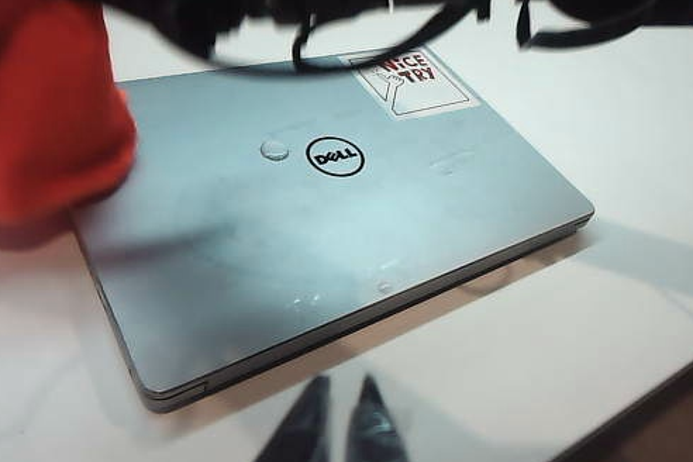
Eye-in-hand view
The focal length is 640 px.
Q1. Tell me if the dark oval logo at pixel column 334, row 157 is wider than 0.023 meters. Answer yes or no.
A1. yes

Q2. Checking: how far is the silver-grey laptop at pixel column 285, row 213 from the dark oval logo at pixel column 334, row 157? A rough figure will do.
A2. About 7 centimeters.

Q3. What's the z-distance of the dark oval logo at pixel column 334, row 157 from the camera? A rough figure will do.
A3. 44 centimeters or so.

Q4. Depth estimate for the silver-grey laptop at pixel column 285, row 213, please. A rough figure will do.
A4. The depth is 39 centimeters.

